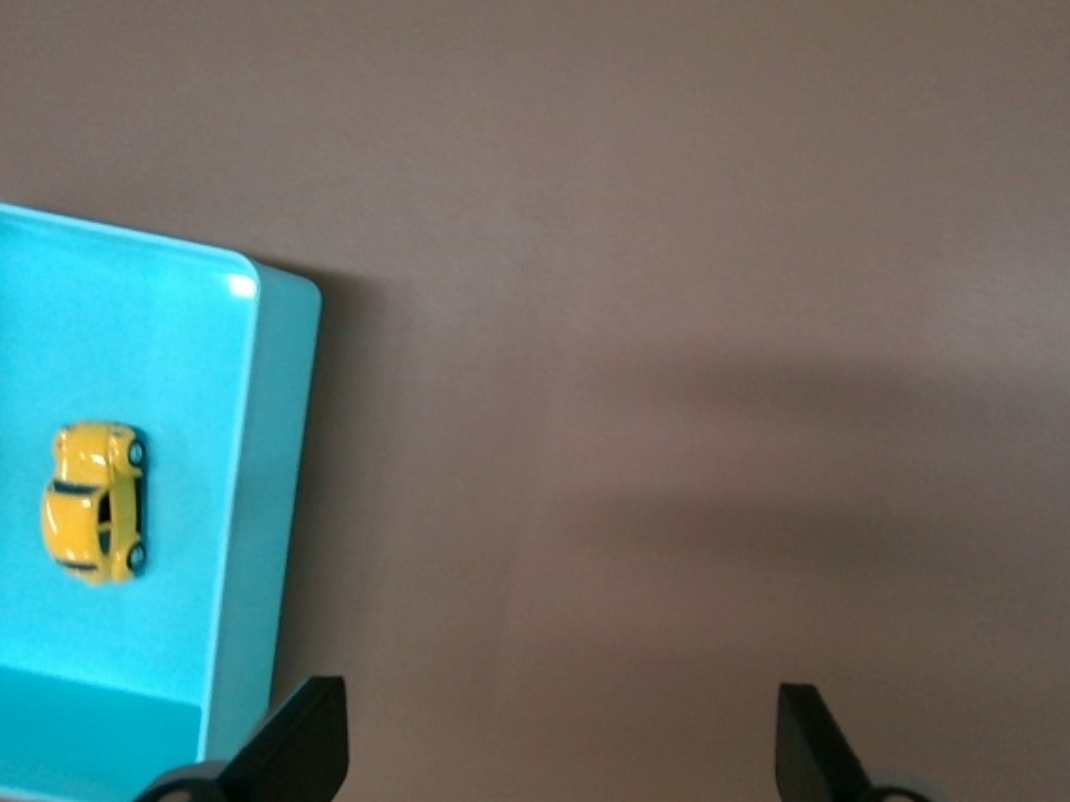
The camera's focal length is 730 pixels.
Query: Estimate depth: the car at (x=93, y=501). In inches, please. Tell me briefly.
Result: The camera is separated from the car at (x=93, y=501) by 17.6 in.
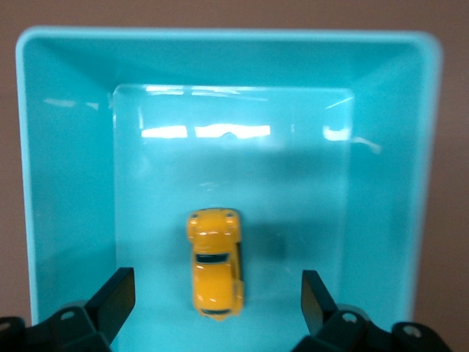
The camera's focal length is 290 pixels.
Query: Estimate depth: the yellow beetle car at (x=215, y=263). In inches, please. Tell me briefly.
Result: The camera is separated from the yellow beetle car at (x=215, y=263) by 9.7 in.
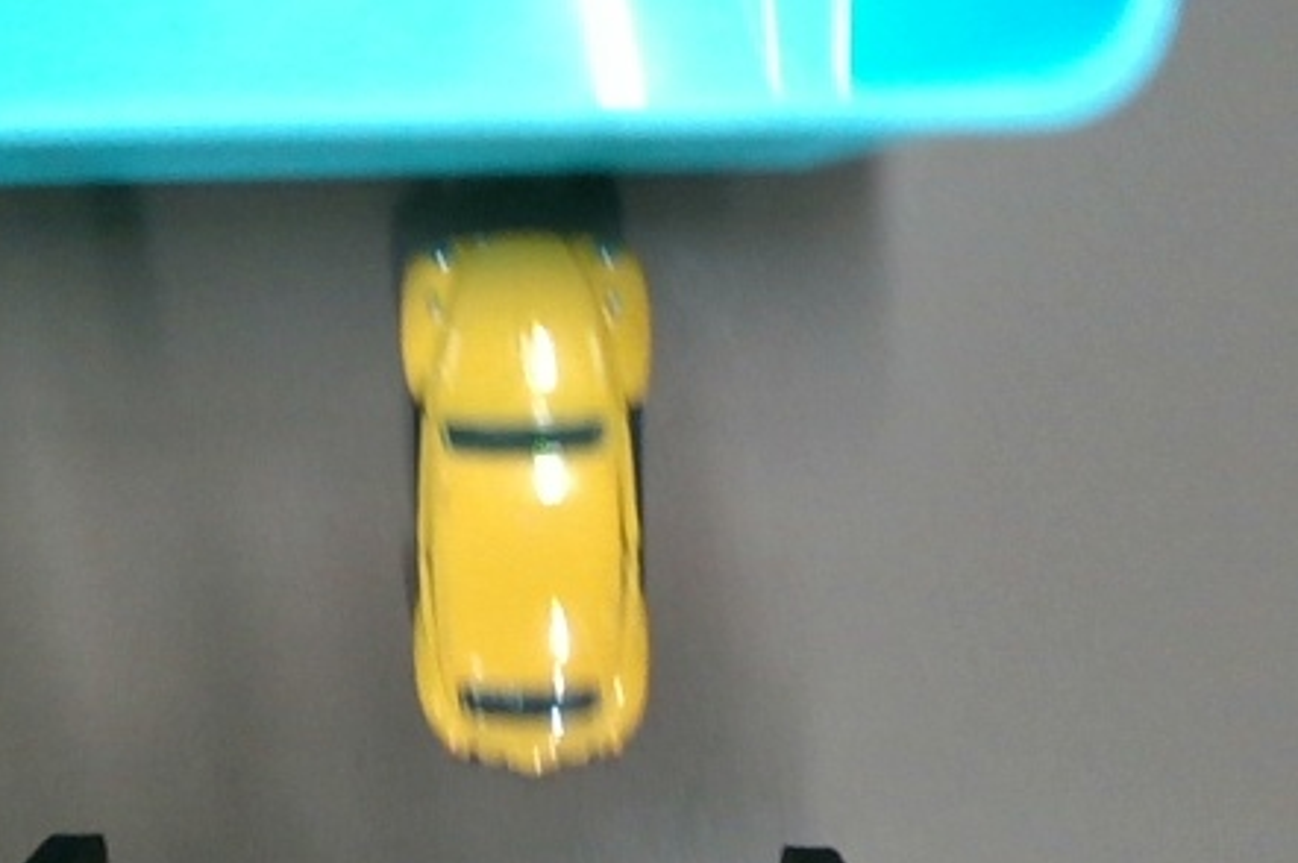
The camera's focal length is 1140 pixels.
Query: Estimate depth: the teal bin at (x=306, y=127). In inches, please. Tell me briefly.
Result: The camera is separated from the teal bin at (x=306, y=127) by 5.6 in.
